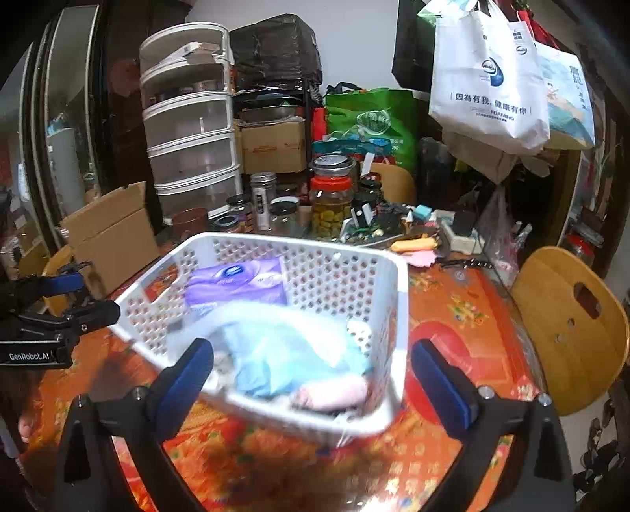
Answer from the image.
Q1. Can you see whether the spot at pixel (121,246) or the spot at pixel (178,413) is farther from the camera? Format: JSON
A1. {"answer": "spot at pixel (121,246)"}

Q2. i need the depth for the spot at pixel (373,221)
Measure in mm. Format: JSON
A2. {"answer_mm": 493}

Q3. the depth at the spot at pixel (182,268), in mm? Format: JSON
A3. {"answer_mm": 318}

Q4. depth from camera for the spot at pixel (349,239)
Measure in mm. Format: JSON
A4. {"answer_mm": 502}

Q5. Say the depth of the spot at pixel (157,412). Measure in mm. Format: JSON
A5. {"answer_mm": 58}

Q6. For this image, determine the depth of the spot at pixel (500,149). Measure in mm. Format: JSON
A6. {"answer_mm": 425}

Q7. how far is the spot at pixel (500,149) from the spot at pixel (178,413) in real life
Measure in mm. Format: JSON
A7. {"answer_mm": 744}

